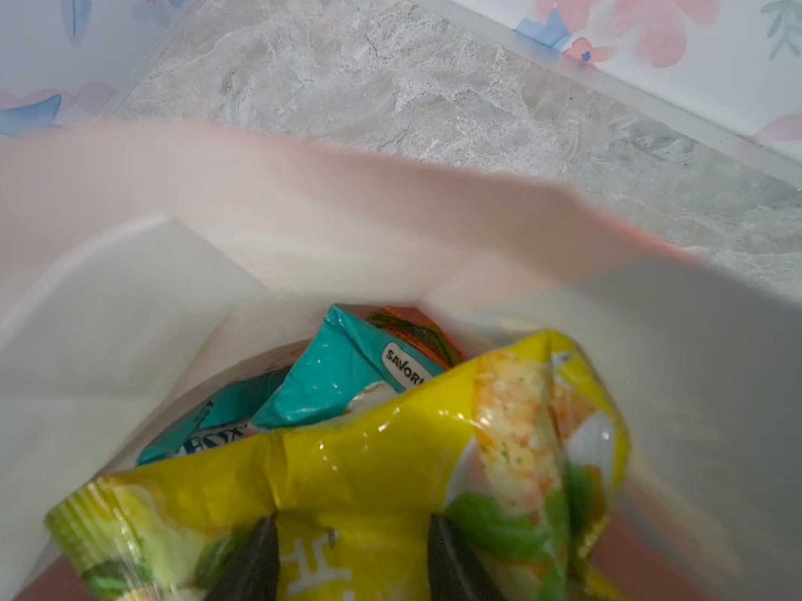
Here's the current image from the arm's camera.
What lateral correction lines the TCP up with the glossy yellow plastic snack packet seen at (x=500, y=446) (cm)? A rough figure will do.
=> Probably 3 cm to the right.
